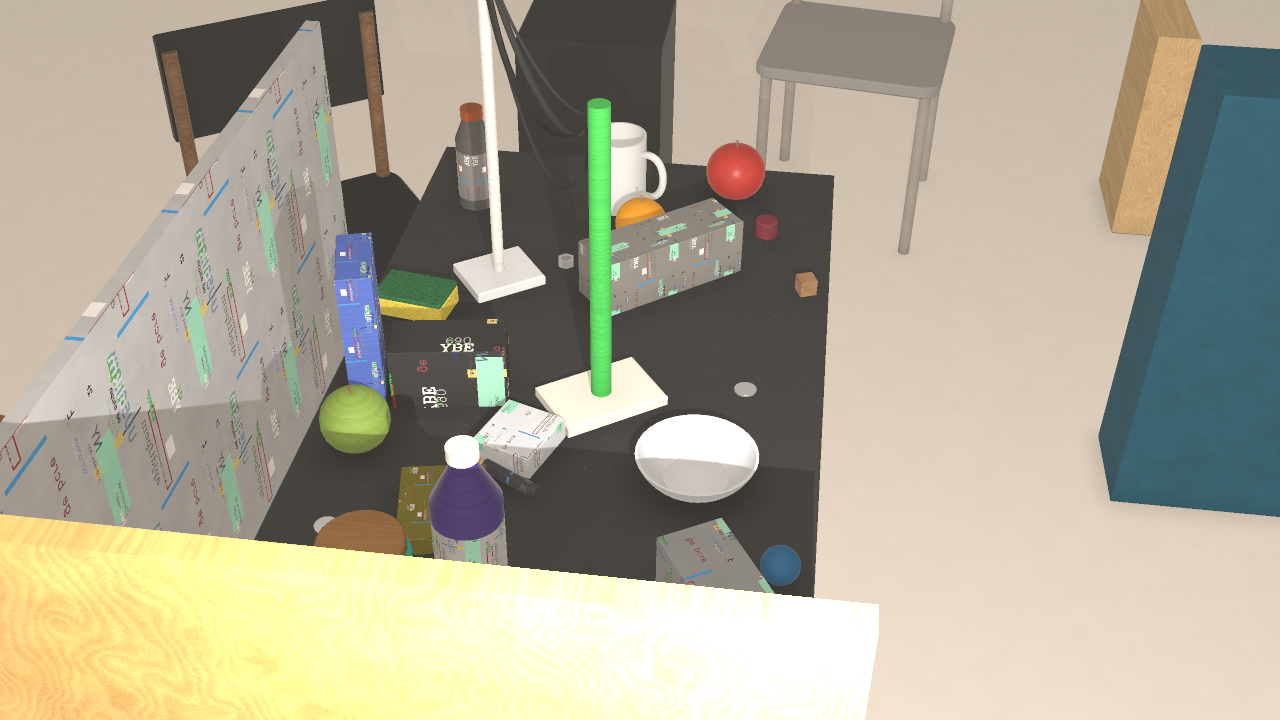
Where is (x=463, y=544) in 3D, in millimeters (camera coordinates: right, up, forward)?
(-158, -165, 1289)

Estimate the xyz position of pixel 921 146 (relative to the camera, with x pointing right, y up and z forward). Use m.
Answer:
(0.672, 0.510, 3.445)

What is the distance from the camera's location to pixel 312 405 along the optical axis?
2.14 metres

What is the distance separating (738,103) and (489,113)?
267.5cm

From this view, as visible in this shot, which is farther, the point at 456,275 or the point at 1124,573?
the point at 1124,573

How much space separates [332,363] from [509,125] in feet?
6.73

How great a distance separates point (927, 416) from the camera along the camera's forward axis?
3.12m

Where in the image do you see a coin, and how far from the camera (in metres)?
(745, 389), 1.656 metres

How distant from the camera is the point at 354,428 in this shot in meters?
1.52

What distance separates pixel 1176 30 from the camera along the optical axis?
3.42 metres

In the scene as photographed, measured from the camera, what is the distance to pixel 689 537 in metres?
1.36

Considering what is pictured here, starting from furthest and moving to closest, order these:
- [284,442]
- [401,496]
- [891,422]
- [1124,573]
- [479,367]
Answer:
1. [891,422]
2. [1124,573]
3. [284,442]
4. [479,367]
5. [401,496]

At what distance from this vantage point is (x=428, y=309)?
1.74 m

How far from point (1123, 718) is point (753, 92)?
2389 mm

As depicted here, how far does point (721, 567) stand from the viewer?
132.5cm

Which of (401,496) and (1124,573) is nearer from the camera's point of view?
(401,496)

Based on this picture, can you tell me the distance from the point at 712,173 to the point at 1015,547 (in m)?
1.22

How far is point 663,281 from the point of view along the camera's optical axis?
1788mm

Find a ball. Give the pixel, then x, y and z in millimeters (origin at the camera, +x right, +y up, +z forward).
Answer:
(780,565), at (135, -198, 1388)
